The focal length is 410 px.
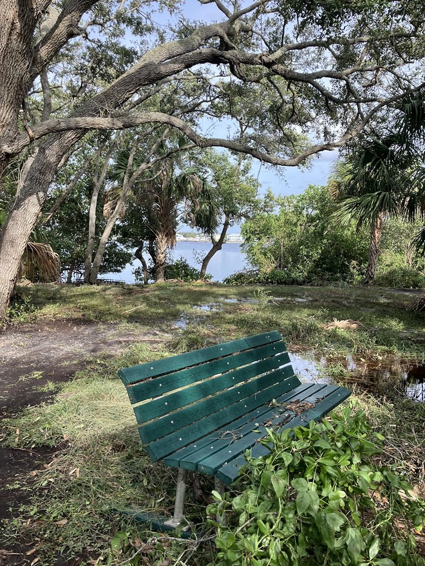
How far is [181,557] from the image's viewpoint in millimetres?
1835

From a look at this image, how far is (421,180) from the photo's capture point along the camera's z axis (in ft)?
24.6

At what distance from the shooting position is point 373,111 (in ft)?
25.1

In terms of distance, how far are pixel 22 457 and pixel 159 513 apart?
4.03ft

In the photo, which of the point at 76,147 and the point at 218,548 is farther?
the point at 76,147

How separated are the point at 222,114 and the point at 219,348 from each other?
12.7 metres

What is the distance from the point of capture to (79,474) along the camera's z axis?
260cm

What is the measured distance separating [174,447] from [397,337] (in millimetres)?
5199

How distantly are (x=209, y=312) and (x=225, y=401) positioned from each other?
5956 mm

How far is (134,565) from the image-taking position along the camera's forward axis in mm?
1816

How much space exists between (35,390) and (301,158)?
568cm

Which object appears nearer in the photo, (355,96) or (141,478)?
(141,478)

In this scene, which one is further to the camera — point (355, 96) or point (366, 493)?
point (355, 96)

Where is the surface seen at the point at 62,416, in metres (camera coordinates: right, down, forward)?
(-1.25, 1.11, 3.38)

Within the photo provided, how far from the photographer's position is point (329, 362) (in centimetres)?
523

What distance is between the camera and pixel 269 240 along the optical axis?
17359mm

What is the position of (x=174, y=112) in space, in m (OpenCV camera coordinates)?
(-1.29, -5.82, 13.84)

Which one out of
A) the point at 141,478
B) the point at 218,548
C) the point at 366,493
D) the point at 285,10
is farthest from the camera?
the point at 285,10

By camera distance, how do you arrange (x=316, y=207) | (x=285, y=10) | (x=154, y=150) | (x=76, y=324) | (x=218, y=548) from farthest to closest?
(x=316, y=207) → (x=154, y=150) → (x=285, y=10) → (x=76, y=324) → (x=218, y=548)

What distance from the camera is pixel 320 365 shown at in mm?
5098

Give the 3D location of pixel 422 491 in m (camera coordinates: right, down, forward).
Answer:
(1.21, 1.21, 2.34)

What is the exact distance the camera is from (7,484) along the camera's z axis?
2.53 m

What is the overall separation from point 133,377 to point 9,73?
6.10 m
